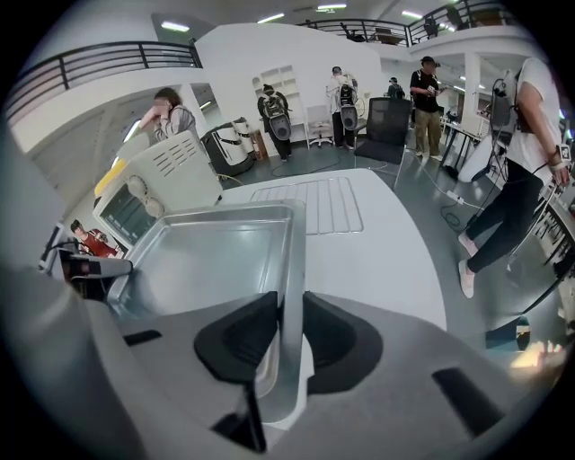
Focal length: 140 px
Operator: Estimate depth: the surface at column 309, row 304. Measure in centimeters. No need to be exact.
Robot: 9 centimeters
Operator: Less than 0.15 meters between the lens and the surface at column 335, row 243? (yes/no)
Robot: no
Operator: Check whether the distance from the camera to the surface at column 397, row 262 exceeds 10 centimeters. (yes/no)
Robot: yes
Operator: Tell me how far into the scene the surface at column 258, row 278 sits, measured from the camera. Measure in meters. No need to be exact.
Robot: 0.14 meters
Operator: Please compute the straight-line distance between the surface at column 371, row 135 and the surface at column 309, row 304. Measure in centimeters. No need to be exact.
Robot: 186 centimeters
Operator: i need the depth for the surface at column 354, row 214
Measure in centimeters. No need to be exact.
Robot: 28 centimeters
